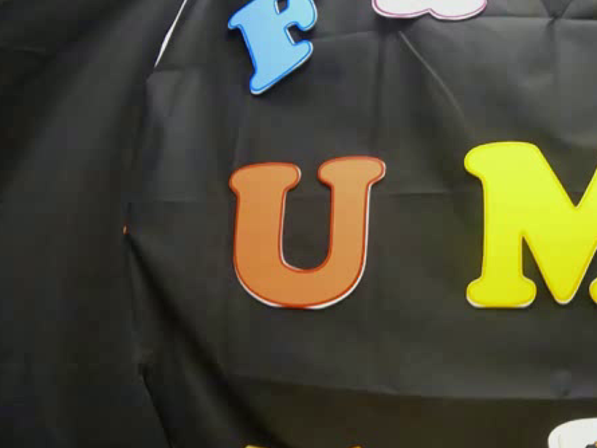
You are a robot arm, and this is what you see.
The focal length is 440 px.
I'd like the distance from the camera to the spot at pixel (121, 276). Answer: The depth is 81.5 centimetres.
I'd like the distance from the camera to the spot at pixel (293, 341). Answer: The depth is 71.7 centimetres.
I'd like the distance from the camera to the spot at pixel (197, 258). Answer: The depth is 80.2 centimetres.
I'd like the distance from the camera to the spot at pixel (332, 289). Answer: The depth is 69.6 centimetres.
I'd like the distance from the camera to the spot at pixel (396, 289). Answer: The depth is 64.8 centimetres.
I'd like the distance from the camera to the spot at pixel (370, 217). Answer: The depth is 67.7 centimetres.
